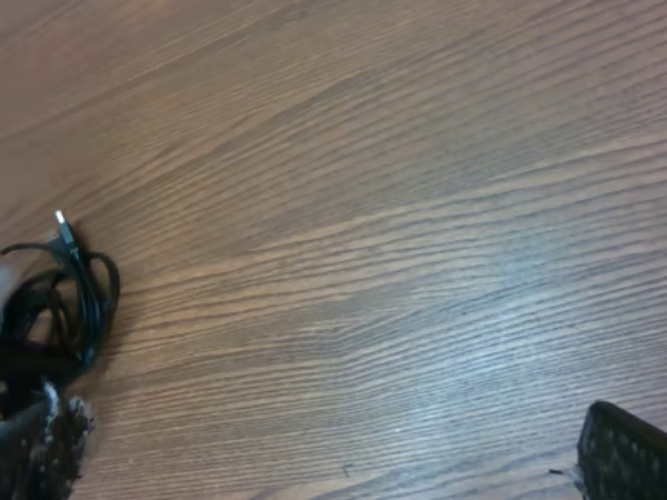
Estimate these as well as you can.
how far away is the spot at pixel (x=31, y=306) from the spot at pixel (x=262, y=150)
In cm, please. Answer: 23.1
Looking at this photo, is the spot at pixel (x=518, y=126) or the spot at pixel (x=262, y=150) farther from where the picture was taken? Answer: spot at pixel (x=262, y=150)
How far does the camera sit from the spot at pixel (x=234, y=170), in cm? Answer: 40.5
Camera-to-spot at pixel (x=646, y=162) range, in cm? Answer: 29.4
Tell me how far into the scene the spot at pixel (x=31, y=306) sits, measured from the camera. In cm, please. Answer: 41.4
